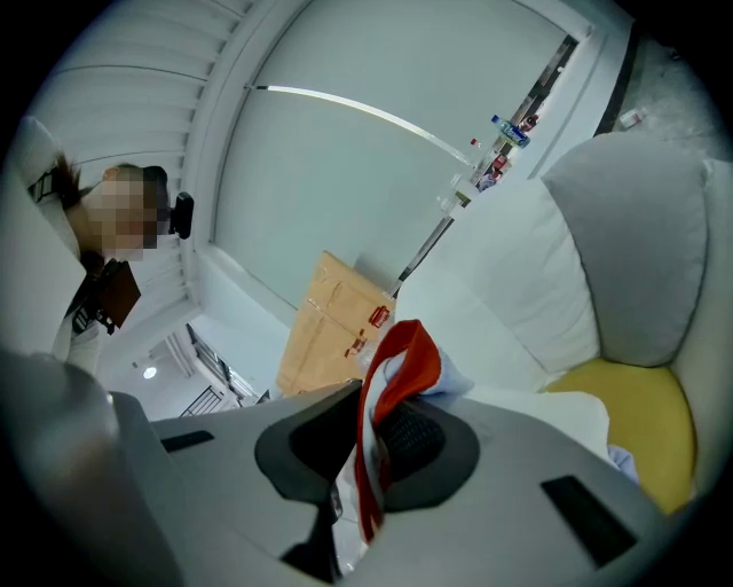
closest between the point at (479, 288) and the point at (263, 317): The point at (479, 288)
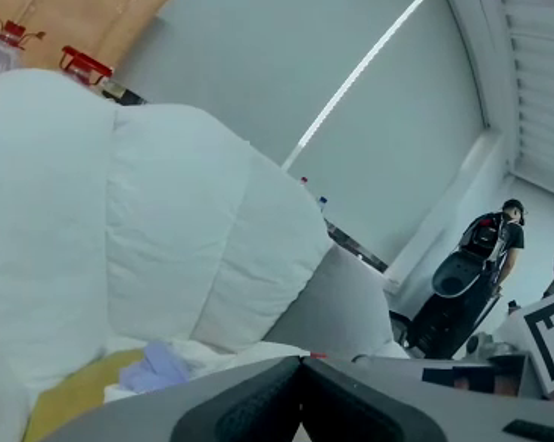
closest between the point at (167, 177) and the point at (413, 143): The point at (167, 177)
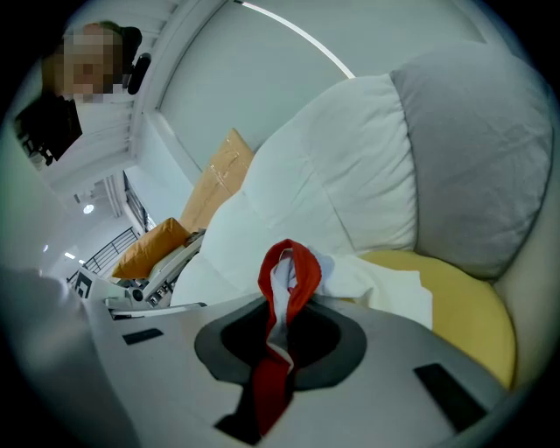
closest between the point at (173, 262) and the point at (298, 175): The point at (298, 175)
